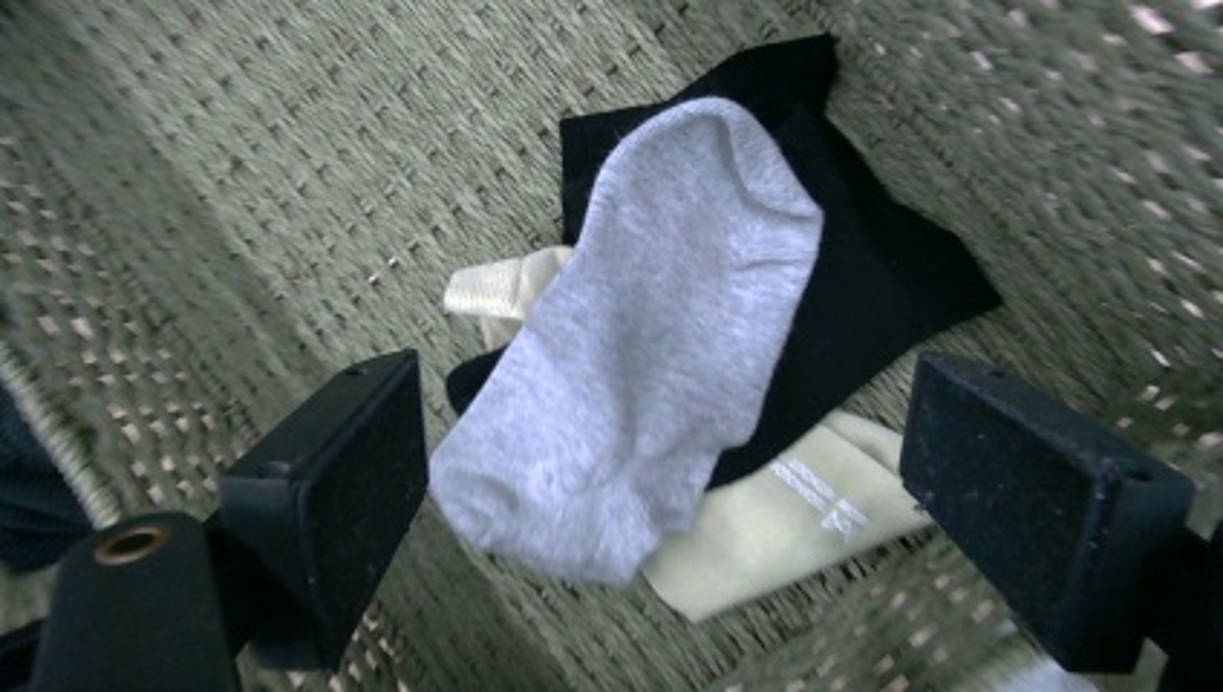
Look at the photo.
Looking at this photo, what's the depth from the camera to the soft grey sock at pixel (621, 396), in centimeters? 15.4
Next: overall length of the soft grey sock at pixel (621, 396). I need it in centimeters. 12.7
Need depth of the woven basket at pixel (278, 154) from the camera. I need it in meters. 0.232
